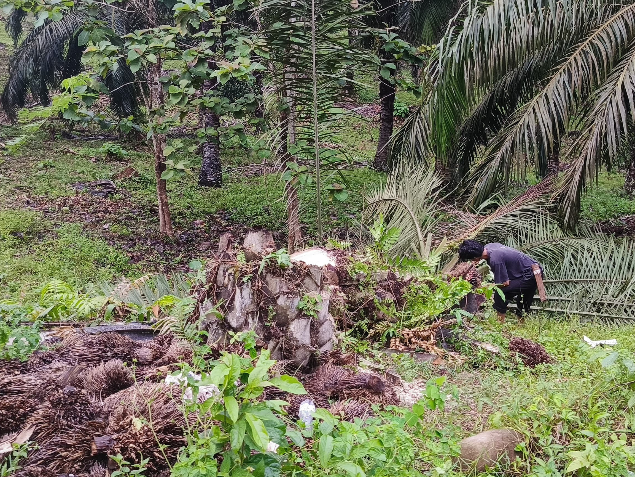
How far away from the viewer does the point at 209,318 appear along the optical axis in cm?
364

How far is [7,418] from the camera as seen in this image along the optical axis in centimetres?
268

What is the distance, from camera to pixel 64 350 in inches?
137

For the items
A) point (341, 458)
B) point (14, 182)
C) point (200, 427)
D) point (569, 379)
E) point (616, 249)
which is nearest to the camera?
point (341, 458)

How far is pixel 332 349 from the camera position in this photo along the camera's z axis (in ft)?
11.8

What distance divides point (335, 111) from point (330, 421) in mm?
4430

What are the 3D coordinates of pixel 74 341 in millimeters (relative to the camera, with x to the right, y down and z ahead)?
(-1433, 611, 3573)

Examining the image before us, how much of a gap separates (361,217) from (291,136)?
1569 millimetres

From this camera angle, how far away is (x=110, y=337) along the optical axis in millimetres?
3543

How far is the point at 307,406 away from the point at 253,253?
1.13m

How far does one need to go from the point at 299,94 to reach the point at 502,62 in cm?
217

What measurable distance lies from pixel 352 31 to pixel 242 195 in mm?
4347

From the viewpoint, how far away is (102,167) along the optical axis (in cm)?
1206

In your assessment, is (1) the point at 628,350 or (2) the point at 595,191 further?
(2) the point at 595,191

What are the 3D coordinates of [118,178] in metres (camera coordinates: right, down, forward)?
(-3.77, -1.15, 11.44)

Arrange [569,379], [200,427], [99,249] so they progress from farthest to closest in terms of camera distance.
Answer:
[99,249] → [569,379] → [200,427]

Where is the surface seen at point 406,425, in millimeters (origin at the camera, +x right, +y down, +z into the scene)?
(365, 765, 2337)

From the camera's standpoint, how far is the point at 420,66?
9.23 metres

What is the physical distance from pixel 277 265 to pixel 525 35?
371cm

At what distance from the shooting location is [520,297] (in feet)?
17.6

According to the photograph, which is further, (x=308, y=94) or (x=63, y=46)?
(x=63, y=46)

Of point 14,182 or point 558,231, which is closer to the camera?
point 558,231

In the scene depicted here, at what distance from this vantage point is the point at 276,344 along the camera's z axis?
3478mm
